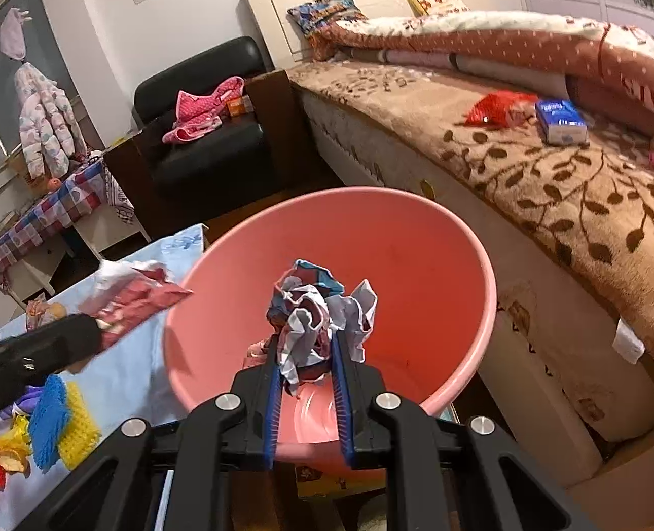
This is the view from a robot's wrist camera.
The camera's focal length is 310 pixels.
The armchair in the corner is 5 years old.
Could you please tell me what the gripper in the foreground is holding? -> A crumpled wrapper
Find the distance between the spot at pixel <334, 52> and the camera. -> approximately 130.8cm
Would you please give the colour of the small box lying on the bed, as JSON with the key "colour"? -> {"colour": "blue"}
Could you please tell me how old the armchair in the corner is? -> 5 years
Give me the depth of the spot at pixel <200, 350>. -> approximately 21.1cm
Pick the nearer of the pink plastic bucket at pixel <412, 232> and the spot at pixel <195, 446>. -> the spot at pixel <195, 446>
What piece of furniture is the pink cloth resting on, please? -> The black armchair
